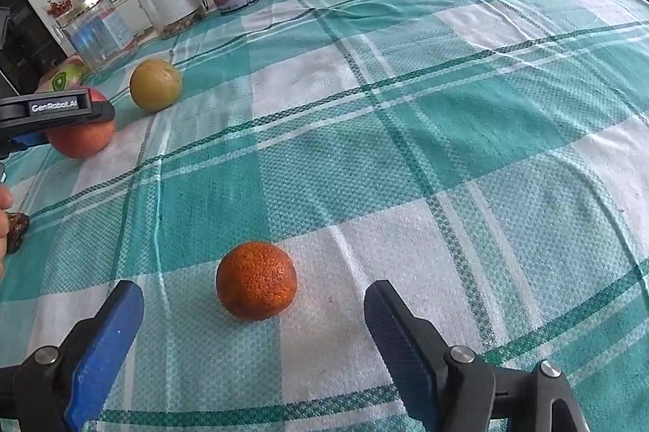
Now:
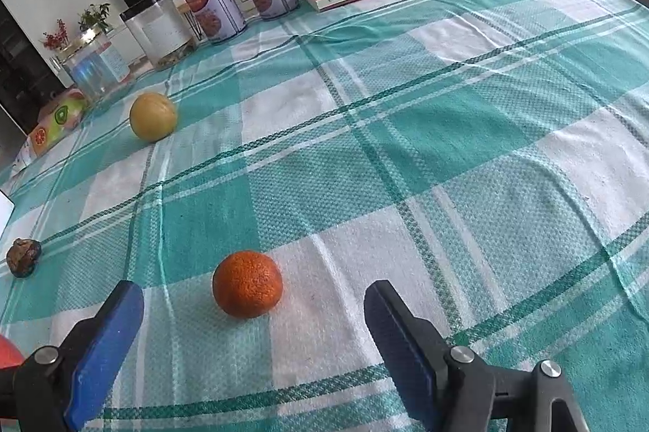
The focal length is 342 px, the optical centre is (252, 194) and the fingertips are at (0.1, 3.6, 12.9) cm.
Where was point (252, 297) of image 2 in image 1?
[263, 298]
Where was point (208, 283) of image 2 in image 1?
[209, 274]
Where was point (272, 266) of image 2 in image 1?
[287, 262]
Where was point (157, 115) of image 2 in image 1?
[160, 83]
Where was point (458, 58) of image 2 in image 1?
[488, 46]
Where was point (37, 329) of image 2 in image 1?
[22, 312]
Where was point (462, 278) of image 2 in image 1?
[497, 288]
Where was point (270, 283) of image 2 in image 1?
[284, 282]
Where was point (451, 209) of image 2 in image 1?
[485, 208]
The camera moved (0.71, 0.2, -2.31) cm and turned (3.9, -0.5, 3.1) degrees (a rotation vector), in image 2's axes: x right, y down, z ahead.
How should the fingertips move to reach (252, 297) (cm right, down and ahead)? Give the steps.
Same point in image 1: (263, 298)
Lens distortion: small
Without the rotation = (263, 298) rotated by (-3.9, 0.5, -3.1) degrees = (273, 323)
Disparity in y = 323 - 297 = 26 px
Pixels from centre = 323 - 194 = 129 px
Depth = (focal length * move down - pixels from centre * move ahead) / disparity = (342 * 0.2 - 129 * (-2.31)) / 26 = (68.4 - (-297.99)) / 26 = 366.39 / 26 = 14.1 cm
Right of the camera ~ 0.0 cm
Down from the camera ~ 4.4 cm
From the fingertips = (right, down, depth) - fingertips = (0.0, 4.4, 14.1) - (0.1, 3.6, 12.9) = (-0.1, 0.8, 1.2) cm
Would closing now pinch that exact spot? maybe
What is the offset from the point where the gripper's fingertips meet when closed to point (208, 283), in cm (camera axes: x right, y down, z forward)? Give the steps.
Same point in image 1: (209, 274)
Lens distortion: small
Without the rotation = (209, 274) rotated by (-3.9, 0.5, -3.1) degrees = (216, 301)
Disparity in y = 301 - 283 = 18 px
Pixels from centre = 301 - 194 = 107 px
Depth = (focal length * move down - pixels from centre * move ahead) / disparity = (342 * 0.2 - 107 * (-2.31)) / 18 = (68.4 - (-247.17)) / 18 = 315.57 / 18 = 17.5 cm
Right of the camera ~ -2.3 cm
Down from the camera ~ 4.7 cm
From the fingertips = (right, down, depth) - fingertips = (-2.3, 4.7, 17.5) - (0.1, 3.6, 12.9) = (-2.4, 1.1, 4.6) cm
Would closing now pinch that exact spot? no
